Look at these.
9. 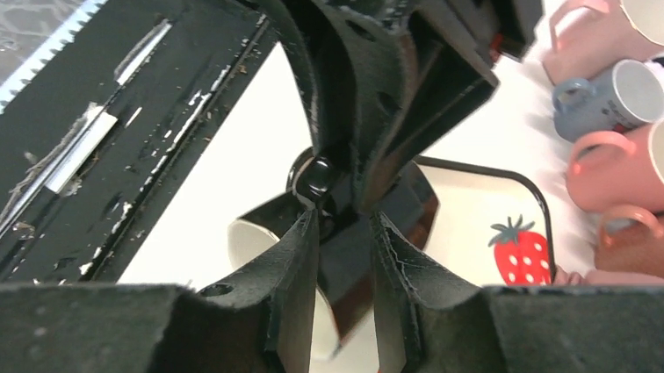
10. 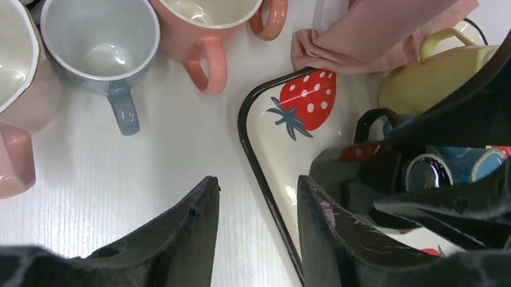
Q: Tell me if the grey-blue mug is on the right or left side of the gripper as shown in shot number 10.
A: Left
